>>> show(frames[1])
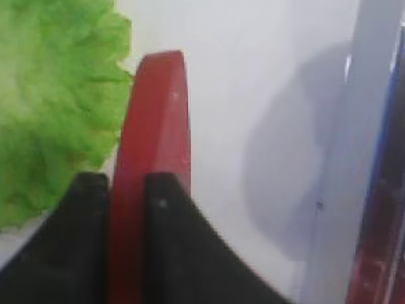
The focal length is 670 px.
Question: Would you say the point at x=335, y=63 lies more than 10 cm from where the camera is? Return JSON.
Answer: {"answer": true}

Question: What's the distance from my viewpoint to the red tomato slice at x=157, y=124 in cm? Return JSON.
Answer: {"answer_cm": 12.9}

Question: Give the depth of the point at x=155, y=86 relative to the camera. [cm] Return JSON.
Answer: {"answer_cm": 13.6}

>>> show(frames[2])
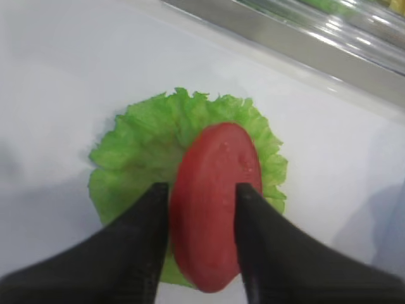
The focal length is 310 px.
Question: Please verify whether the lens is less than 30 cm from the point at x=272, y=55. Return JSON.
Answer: {"answer": true}

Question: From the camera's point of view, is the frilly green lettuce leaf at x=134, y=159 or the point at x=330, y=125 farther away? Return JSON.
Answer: {"answer": "point at x=330, y=125"}

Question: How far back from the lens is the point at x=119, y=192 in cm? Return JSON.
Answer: {"answer_cm": 18.2}

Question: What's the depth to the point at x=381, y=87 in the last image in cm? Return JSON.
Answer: {"answer_cm": 21.9}

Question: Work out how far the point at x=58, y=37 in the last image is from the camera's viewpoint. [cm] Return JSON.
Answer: {"answer_cm": 19.6}

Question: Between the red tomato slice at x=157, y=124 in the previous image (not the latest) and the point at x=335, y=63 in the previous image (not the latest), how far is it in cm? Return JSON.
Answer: {"answer_cm": 18.0}

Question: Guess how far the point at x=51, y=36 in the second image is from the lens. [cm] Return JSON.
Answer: {"answer_cm": 19.5}

